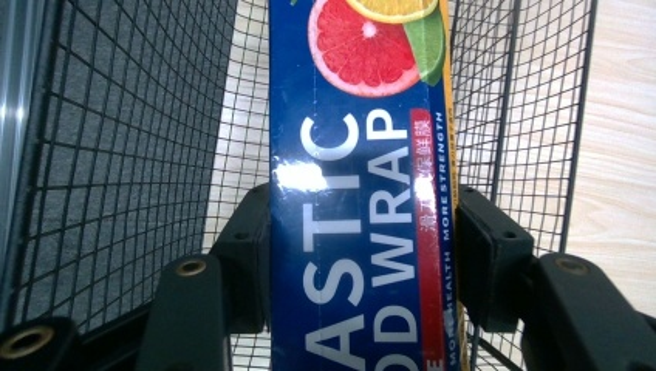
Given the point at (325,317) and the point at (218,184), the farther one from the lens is the point at (218,184).
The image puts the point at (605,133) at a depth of 355 millimetres.
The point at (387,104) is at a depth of 84 millimetres.
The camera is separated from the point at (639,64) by 358 millimetres.
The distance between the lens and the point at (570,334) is 52 millimetres.
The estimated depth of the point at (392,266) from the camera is 80 millimetres.
